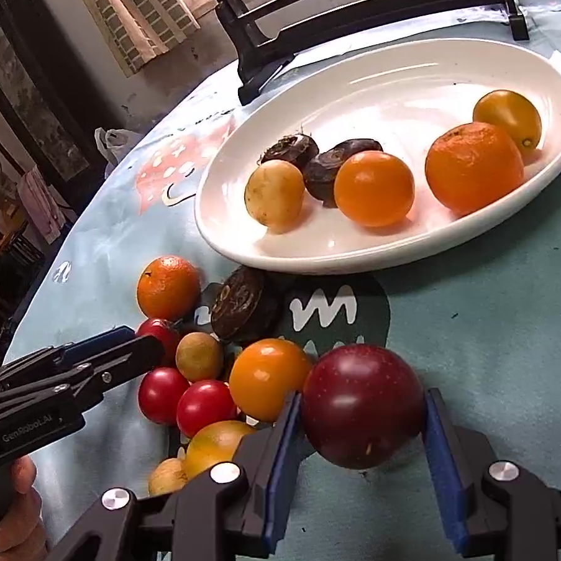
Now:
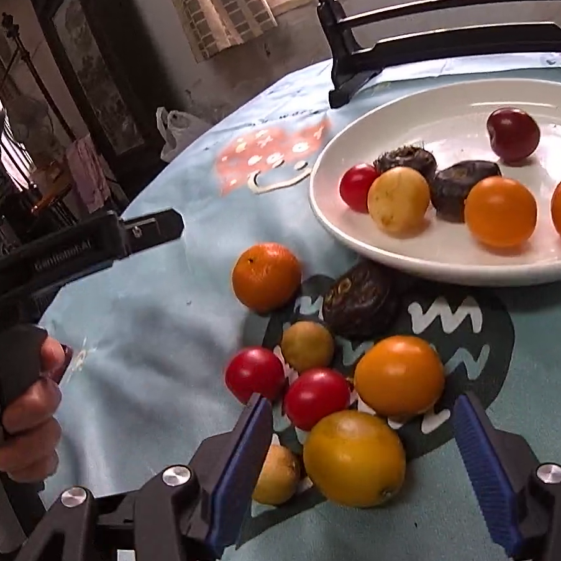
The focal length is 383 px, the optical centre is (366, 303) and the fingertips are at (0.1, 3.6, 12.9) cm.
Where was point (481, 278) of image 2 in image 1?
[349, 265]
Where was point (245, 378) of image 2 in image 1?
[153, 397]
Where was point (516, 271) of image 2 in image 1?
[385, 251]
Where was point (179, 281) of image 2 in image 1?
[105, 307]
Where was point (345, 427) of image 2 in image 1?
[221, 439]
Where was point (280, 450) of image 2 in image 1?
[178, 464]
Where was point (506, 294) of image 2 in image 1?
[383, 276]
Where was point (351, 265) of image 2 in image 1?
[233, 270]
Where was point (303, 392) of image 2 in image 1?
[189, 405]
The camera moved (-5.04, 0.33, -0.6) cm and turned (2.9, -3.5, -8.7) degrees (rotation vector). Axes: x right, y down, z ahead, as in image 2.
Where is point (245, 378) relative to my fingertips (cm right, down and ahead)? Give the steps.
In image 1: (153, 397)
Lens distortion: too large to triangulate
Depth by eye ≈ 18.1 cm
Right of the camera ≈ -6.0 cm
Down from the camera ≈ 3.7 cm
Offset = (right, down, depth) - fingertips = (-6.0, 3.7, 18.1) - (0.1, 3.6, 12.9) = (-6.1, 0.1, 5.2) cm
Between the fingers? no
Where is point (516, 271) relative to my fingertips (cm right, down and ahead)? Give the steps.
In image 1: (385, 251)
Lens distortion: too large to triangulate
Depth by eye ≈ 15.3 cm
Right of the camera ≈ 6.4 cm
Down from the camera ≈ -1.4 cm
Offset = (right, down, depth) - fingertips = (6.4, -1.4, 15.3) - (0.1, 3.6, 12.9) = (6.3, -5.0, 2.4) cm
Between the fingers? no
